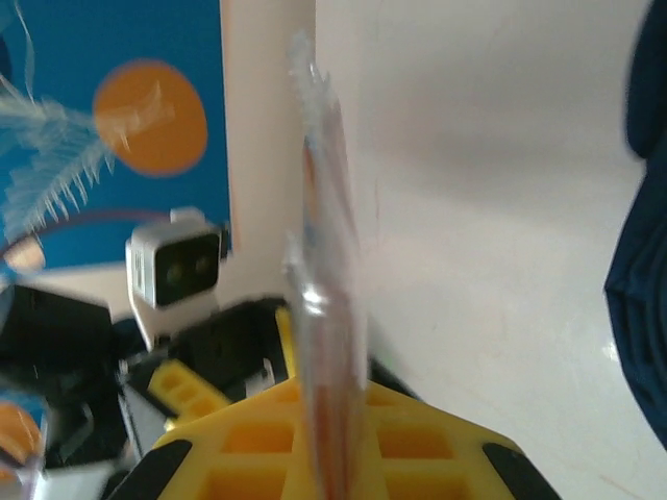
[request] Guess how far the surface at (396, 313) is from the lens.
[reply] Looks like 497 mm.
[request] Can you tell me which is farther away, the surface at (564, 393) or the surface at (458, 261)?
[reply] The surface at (458, 261).
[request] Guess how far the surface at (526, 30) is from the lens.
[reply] Depth: 297 mm.
